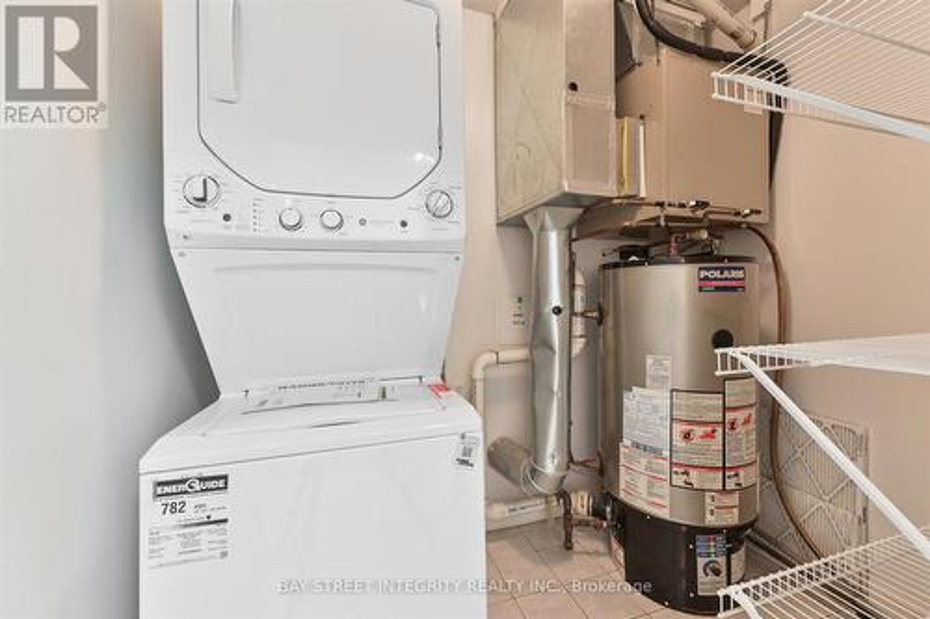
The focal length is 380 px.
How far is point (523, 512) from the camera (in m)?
1.649
